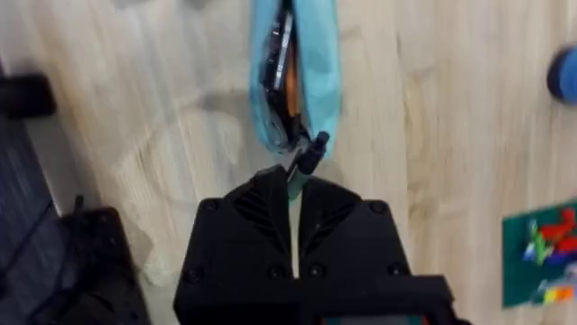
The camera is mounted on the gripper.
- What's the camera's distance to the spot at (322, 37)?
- 32.7 cm.
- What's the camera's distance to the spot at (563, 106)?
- 45.6 cm.
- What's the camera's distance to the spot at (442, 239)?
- 48.8 cm.
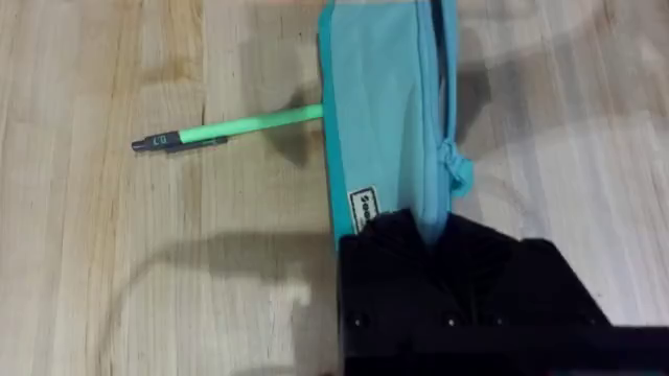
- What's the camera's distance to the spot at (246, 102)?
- 28.5 cm.
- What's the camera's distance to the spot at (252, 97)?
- 28.7 cm.
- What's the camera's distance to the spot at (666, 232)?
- 28.3 cm.
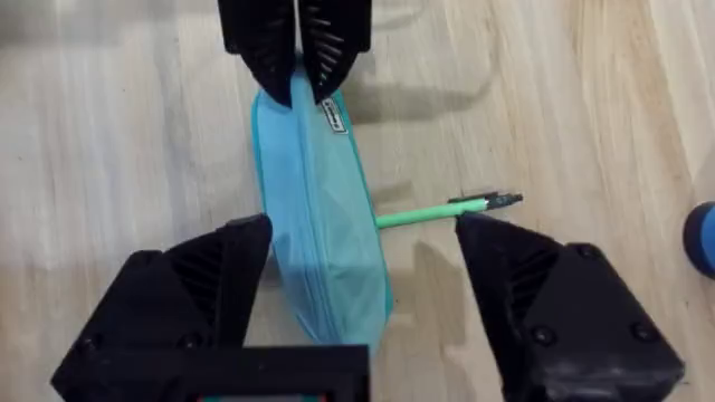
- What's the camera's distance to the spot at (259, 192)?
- 35.0 cm.
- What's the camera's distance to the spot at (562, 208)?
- 37.7 cm.
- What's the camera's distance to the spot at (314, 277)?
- 26.0 cm.
